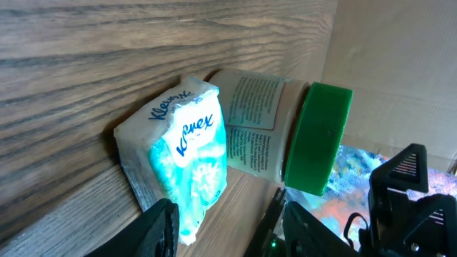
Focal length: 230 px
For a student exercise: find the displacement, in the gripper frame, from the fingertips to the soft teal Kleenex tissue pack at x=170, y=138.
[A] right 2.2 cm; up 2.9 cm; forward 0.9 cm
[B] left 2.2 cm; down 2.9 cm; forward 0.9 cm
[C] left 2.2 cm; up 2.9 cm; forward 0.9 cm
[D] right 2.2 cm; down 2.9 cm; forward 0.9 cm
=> C
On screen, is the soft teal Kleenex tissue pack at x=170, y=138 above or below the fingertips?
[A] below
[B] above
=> B
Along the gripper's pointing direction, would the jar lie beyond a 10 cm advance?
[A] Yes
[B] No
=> B
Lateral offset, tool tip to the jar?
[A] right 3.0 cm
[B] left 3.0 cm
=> A
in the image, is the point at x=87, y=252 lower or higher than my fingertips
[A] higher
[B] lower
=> B
